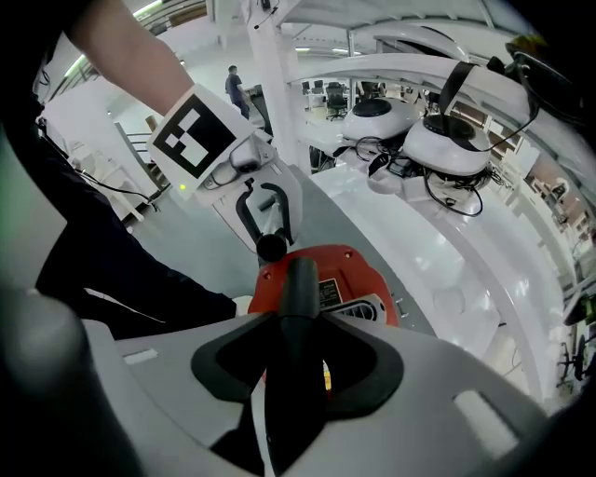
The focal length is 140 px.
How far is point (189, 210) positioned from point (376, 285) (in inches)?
63.40

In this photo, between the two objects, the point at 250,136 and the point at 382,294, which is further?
the point at 382,294

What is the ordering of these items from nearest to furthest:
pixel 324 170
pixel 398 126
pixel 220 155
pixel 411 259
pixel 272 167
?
pixel 220 155
pixel 272 167
pixel 398 126
pixel 411 259
pixel 324 170

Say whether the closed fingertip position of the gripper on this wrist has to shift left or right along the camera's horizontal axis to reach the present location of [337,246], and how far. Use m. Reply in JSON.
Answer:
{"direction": "right", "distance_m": 0.065}

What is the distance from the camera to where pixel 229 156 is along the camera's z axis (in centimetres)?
10.5

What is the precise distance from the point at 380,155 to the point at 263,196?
0.82 m

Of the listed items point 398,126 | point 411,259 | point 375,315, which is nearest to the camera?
point 375,315

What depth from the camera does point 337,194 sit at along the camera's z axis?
109.0 cm

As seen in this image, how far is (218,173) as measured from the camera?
0.12 m

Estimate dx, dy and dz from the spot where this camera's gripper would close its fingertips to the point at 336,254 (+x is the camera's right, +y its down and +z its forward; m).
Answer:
(0.061, -0.035, 0.089)

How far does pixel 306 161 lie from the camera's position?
1.20m

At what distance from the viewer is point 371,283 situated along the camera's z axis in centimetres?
16.8

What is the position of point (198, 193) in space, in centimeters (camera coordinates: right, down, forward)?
(-11.2, -5.5, 13.4)

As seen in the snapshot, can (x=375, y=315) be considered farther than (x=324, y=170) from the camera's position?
No

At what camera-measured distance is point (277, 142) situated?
1.10m

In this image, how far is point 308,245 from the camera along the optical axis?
2.345 feet

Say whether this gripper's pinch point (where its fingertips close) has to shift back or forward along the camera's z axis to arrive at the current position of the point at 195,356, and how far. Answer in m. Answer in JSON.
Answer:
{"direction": "back", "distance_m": 0.066}

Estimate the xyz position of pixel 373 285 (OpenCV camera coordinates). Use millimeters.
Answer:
(98, 56, 166)

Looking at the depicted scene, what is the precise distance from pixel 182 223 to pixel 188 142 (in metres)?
1.41

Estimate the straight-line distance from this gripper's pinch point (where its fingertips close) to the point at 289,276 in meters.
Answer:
0.03

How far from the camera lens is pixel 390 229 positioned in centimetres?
81.5

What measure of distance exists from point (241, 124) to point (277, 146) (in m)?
1.33

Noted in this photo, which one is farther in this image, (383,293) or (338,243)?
(338,243)

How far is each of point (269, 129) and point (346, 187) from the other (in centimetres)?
151.0

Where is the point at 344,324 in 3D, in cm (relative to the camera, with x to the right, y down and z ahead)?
(2.9, 5.3, 8.0)

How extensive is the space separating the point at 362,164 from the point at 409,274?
602mm

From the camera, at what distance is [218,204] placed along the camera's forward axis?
0.15 meters
